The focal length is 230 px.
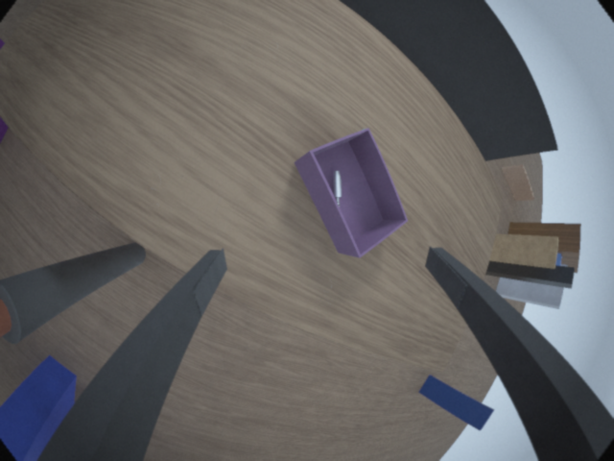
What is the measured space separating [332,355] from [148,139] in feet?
3.912

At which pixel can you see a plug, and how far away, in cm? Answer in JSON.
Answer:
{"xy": [337, 185], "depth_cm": 26.9}

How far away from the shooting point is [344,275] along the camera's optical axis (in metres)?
0.291

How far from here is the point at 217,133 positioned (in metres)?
0.225

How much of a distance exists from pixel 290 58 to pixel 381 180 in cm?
20.8

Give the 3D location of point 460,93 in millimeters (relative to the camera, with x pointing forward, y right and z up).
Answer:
(467, 435, 386)

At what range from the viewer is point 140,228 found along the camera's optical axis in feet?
0.650

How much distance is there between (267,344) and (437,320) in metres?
0.786

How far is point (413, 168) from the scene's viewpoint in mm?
336

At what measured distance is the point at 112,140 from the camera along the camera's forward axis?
17.8cm

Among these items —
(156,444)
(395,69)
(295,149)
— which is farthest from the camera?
(156,444)

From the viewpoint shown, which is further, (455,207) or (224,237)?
(455,207)

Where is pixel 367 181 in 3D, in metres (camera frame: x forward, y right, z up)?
(0.294, 0.081, 0.066)

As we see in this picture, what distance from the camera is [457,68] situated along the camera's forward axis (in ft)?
1.329

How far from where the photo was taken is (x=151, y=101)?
192 millimetres

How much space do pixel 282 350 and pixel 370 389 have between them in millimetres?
736

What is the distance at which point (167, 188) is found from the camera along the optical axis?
0.208 meters

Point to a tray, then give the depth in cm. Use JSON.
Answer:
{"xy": [360, 192], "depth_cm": 29.2}

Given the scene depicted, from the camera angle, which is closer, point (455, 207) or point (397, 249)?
point (397, 249)
